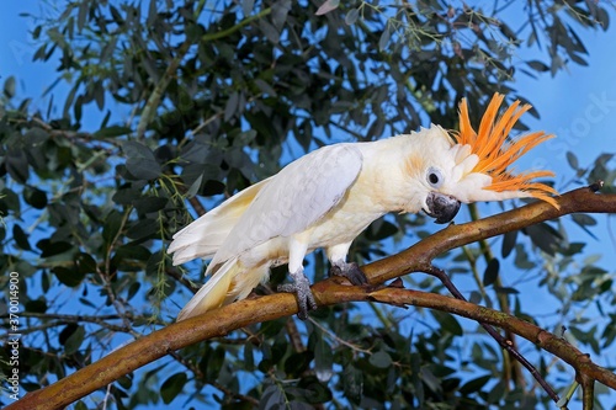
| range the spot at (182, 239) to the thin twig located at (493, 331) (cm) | 28.3 |
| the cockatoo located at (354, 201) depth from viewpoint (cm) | 114.5 |
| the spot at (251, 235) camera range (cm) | 111.8 |
